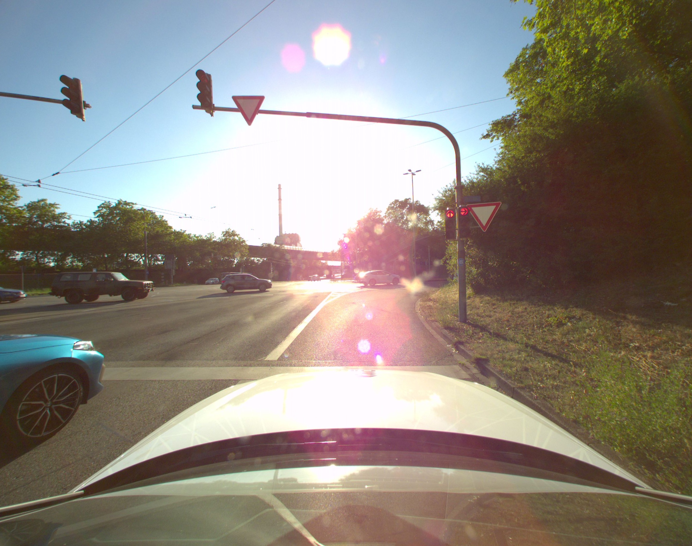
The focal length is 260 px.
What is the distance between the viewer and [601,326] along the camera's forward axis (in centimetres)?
469

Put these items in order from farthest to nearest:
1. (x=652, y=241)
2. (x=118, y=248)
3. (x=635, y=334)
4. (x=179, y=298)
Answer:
(x=118, y=248), (x=179, y=298), (x=652, y=241), (x=635, y=334)

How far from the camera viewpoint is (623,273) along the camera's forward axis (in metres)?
6.23

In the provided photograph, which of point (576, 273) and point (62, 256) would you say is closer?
point (576, 273)

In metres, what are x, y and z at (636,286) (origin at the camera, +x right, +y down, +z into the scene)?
(5.84, 0.31, 5.29)

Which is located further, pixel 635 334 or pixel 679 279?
pixel 679 279

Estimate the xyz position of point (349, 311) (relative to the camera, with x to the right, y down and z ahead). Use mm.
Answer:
(-68, 1511, 9800)

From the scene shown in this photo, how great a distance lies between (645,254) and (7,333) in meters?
10.9

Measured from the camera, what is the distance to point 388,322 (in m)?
7.79

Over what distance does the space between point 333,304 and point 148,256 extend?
61.3 meters

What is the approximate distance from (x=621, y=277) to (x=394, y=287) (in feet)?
58.4

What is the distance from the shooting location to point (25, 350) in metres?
2.31

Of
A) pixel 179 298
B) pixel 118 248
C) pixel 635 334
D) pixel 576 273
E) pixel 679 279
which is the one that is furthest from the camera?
pixel 118 248

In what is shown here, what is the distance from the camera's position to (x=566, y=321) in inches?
211

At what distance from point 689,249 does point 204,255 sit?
81093 mm

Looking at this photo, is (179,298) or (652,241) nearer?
(652,241)

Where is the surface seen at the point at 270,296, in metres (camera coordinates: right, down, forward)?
(-5.39, 1.66, 17.33)

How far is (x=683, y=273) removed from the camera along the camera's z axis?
5.15 m

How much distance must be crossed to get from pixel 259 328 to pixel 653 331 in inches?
311

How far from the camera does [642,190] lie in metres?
6.10

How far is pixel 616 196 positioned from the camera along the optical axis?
6.56 m

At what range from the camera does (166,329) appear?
7.41 meters

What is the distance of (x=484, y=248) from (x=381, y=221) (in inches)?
2807
